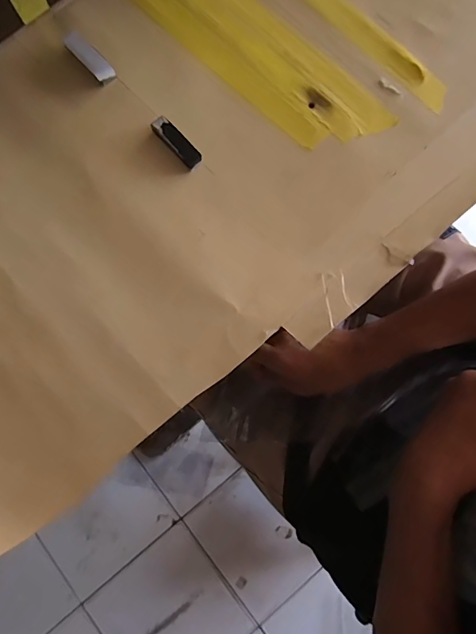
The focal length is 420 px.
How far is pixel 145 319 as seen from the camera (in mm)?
230

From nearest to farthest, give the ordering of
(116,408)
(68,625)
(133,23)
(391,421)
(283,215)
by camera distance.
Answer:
(116,408) < (283,215) < (133,23) < (391,421) < (68,625)

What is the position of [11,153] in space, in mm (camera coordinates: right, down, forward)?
(-138, -100, 257)

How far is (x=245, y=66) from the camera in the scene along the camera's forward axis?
0.893 ft

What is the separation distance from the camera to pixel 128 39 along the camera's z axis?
0.907 feet

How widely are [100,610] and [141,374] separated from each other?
1173mm

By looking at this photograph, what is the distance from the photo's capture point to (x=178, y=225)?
0.802ft

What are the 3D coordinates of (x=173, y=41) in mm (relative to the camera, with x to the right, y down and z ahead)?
(-42, -181, 276)

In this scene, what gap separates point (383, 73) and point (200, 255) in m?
0.170

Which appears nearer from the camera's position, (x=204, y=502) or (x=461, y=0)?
(x=461, y=0)

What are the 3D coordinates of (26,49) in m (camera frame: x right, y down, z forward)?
(-0.141, -0.178, 0.280)

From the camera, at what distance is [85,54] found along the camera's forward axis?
0.263m

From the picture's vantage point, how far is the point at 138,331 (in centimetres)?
22.9

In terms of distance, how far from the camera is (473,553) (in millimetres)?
320

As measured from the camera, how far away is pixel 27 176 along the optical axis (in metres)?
0.253

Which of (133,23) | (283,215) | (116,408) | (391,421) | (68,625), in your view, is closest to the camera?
(116,408)

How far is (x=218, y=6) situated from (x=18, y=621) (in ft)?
4.630

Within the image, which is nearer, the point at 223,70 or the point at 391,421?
the point at 223,70

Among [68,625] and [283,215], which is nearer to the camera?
[283,215]

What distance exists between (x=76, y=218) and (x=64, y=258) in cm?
2.5

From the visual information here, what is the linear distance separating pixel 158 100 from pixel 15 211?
0.364 feet

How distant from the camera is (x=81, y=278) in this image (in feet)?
0.774

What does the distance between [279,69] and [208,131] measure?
64mm
